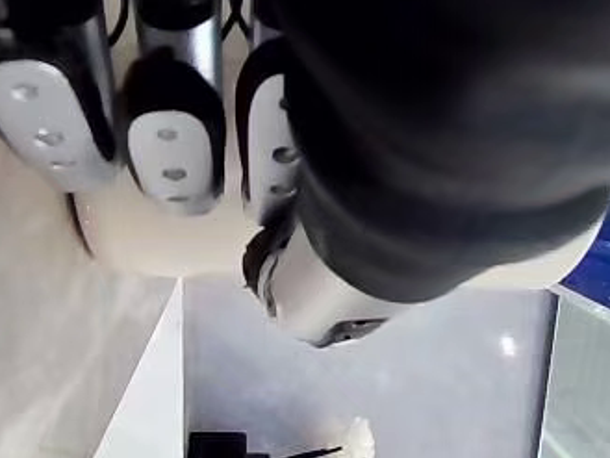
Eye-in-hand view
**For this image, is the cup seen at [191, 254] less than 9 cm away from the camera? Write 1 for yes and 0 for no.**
0

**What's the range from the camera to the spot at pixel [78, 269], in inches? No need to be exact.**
It's roughly 5 in from the lens.

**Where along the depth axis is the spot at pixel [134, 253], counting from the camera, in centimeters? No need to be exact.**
Maybe 15 cm.

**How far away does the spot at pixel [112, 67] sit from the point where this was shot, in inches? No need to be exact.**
It's roughly 4 in from the lens.

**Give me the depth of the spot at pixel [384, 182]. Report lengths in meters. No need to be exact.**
Somewhere near 0.06 m.

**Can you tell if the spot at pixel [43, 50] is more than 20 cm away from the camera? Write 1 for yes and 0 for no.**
0

